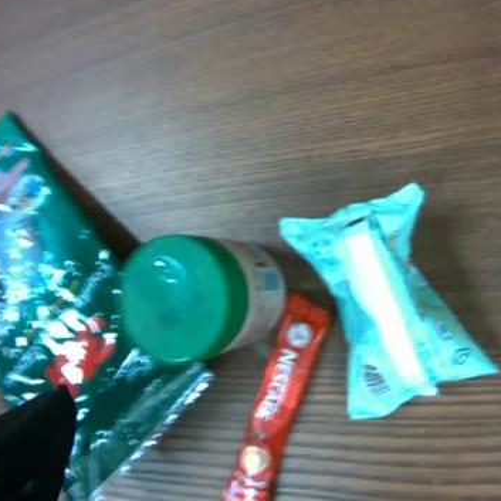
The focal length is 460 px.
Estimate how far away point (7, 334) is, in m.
0.323
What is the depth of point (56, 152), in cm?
37.2
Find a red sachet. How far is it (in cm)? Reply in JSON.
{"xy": [304, 322], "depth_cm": 28.2}
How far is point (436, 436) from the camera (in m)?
0.262
